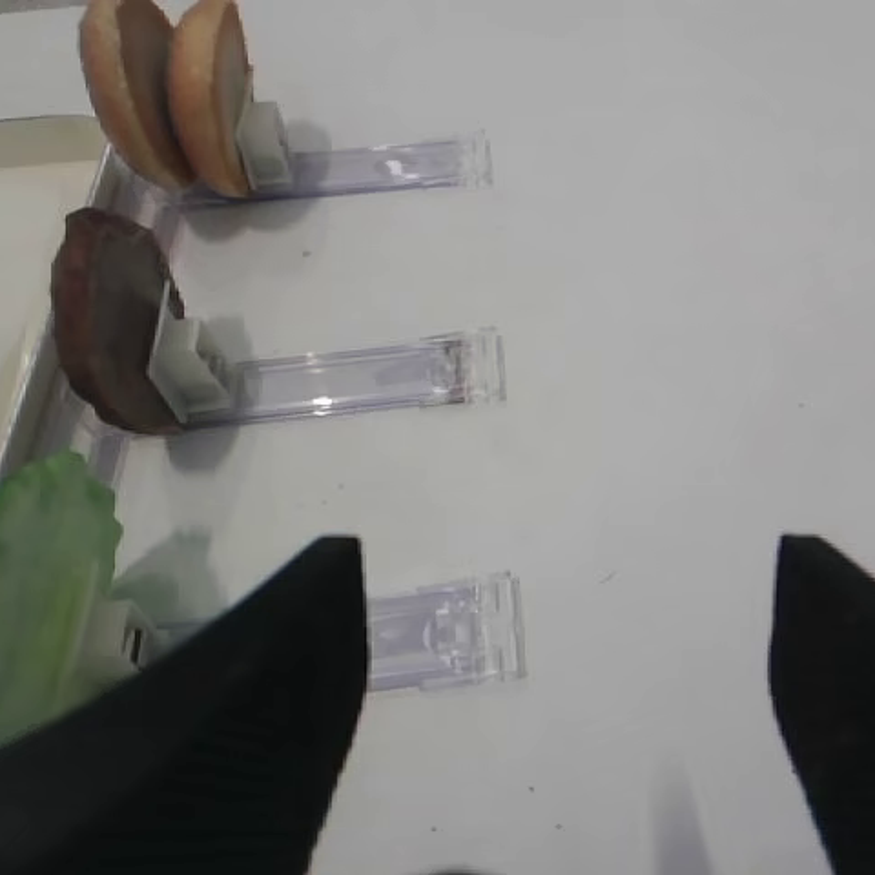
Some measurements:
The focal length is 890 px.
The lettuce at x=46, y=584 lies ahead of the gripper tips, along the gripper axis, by 13.5 cm.
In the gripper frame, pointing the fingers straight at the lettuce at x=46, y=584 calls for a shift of 16.1 cm to the left and 8.4 cm down.
